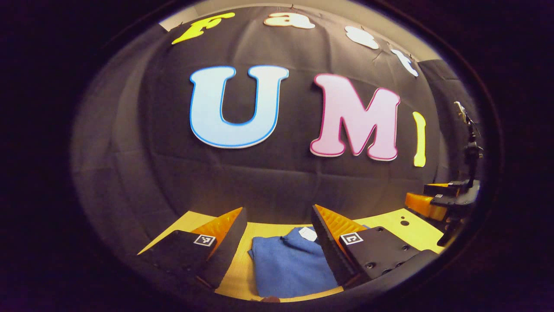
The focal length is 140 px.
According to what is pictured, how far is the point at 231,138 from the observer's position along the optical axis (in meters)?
0.369

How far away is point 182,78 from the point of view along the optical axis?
0.314 meters

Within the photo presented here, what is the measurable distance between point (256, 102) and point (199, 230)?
0.358 m

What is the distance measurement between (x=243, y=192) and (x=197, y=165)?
174 millimetres

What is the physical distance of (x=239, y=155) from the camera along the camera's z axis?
0.390 metres

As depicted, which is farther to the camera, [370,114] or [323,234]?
[370,114]

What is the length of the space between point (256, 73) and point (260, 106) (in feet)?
0.405

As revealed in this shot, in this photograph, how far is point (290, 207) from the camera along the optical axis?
1.455 feet

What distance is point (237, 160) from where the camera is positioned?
0.393 metres

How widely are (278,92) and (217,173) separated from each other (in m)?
0.327

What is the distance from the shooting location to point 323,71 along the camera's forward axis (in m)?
0.334

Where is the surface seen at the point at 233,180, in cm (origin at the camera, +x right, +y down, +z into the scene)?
(-13.4, 7.1, 40.4)

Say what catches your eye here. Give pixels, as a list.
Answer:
- small white tag (308, 233)
- blue garment (289, 264)
- wooden table (243, 277)

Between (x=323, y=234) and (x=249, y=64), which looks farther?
(x=249, y=64)

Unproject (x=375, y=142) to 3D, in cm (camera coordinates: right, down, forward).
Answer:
(33.4, -6.5, 38.1)

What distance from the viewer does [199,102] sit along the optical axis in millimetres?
337

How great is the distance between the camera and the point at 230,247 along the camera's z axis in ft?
0.268
